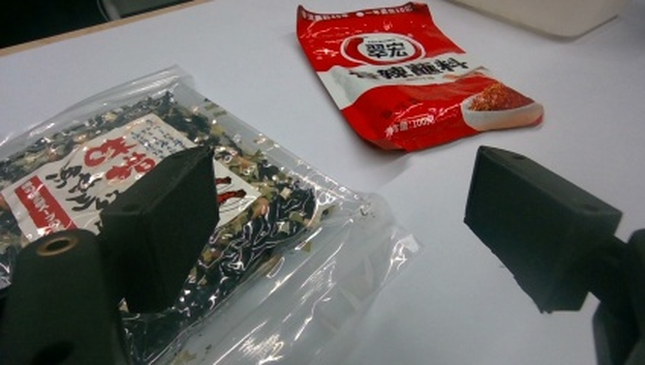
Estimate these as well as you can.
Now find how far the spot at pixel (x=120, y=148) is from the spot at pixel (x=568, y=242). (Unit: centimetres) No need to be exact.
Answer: 24 cm
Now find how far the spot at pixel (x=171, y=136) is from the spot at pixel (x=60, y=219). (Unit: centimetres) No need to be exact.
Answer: 8 cm
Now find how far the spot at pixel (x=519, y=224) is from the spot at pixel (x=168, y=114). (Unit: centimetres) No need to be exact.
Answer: 24 cm
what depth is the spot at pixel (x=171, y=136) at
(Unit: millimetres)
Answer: 223 mm
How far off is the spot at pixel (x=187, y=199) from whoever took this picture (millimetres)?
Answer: 84 mm
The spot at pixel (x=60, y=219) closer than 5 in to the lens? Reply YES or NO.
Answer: NO
